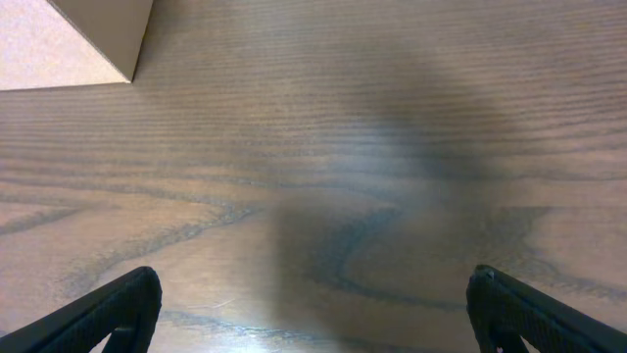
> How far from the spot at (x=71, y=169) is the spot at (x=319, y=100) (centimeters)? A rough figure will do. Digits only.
17
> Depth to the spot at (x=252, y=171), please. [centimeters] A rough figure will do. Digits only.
20
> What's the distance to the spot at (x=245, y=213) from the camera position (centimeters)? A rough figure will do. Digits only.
19
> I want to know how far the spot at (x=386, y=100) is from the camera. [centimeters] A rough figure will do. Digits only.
20
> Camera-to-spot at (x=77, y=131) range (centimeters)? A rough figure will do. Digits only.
22
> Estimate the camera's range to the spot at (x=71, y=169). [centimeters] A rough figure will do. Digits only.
21
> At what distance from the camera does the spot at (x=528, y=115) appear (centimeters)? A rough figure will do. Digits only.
19
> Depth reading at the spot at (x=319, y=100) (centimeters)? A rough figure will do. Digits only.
21
